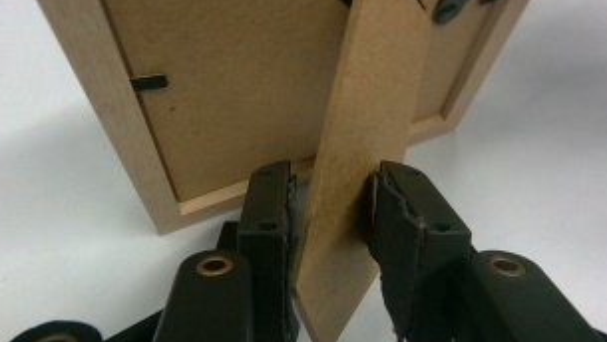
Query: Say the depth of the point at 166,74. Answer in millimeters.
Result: Approximately 98 mm.
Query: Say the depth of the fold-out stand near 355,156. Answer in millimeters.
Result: Approximately 90 mm.
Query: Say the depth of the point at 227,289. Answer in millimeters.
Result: Approximately 63 mm.
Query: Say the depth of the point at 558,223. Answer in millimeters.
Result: Approximately 155 mm.
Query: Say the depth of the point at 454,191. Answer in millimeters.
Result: Approximately 160 mm.
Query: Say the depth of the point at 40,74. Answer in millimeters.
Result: Approximately 181 mm.
